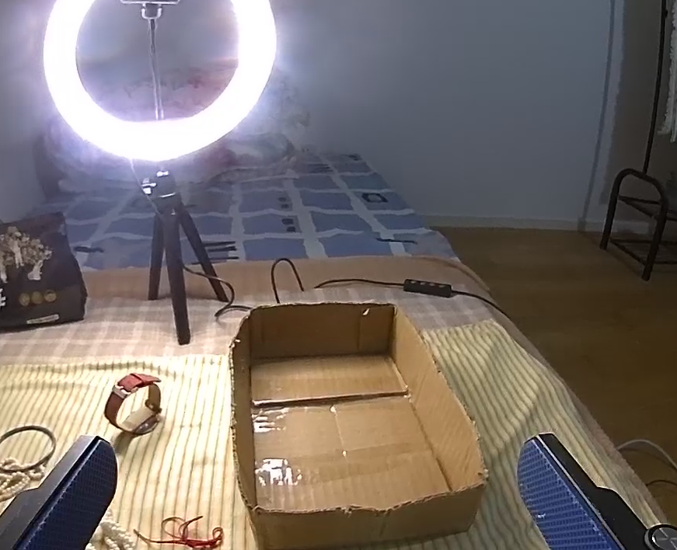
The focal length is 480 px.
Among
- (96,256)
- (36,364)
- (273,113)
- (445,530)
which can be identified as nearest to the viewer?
(445,530)

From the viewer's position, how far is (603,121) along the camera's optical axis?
6.223ft

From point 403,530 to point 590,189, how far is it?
2171 millimetres

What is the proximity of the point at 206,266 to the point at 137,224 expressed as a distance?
441 mm

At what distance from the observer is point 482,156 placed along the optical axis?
6.241 ft

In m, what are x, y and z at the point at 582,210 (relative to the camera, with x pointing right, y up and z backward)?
(1.173, 0.322, -2.079)

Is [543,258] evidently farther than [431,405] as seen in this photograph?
Yes

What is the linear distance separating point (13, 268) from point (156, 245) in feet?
0.66

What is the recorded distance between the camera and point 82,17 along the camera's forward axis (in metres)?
0.41

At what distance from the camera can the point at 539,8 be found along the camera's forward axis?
1.65 metres

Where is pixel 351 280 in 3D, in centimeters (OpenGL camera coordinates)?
(2.0, -0.9, -71.3)

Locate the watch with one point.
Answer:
(131, 399)

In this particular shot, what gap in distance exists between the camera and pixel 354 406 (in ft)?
1.47

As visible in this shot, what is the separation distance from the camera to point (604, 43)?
1739mm

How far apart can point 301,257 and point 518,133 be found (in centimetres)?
145.8

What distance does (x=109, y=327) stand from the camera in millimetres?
566

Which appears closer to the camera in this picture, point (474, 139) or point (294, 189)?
point (294, 189)

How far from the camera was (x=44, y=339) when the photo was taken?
0.53m

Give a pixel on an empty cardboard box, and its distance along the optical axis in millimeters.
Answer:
(354, 422), 425 millimeters
